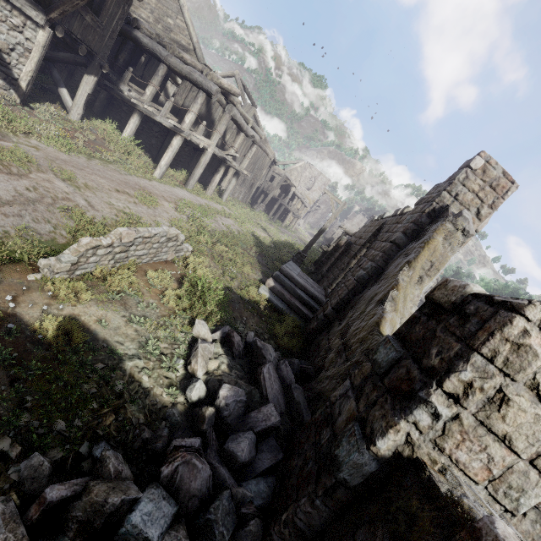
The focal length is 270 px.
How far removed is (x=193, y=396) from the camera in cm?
406

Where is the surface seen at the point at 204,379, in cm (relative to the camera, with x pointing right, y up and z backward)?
(-111, -184, -454)

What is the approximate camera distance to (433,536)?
1.88 meters

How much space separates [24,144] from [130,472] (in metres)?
8.13

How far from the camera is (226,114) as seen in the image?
14180 millimetres

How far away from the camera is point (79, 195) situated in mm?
6629

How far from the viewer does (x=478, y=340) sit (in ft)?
7.51

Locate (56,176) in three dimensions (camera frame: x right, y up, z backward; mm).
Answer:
(-5279, 2322, -6664)

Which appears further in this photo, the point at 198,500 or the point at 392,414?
the point at 198,500

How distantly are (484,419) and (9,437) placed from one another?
14.7ft

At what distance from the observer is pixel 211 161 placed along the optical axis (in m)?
19.4

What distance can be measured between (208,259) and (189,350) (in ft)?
14.5

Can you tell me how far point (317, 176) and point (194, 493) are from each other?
55411mm

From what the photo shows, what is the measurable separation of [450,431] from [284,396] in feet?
9.54

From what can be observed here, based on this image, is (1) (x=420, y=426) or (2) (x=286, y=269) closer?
(1) (x=420, y=426)

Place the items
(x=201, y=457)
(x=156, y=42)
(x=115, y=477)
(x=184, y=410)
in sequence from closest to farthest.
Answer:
(x=115, y=477) → (x=201, y=457) → (x=184, y=410) → (x=156, y=42)

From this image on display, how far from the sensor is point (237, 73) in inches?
905

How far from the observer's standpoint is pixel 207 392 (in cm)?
438

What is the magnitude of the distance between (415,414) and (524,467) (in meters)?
0.98

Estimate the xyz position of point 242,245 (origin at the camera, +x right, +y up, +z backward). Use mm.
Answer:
(-1323, 1165, -12641)

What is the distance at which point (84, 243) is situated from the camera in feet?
15.0

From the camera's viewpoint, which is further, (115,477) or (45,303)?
(45,303)

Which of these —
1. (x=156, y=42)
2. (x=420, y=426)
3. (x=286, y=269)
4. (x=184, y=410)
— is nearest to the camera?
(x=420, y=426)
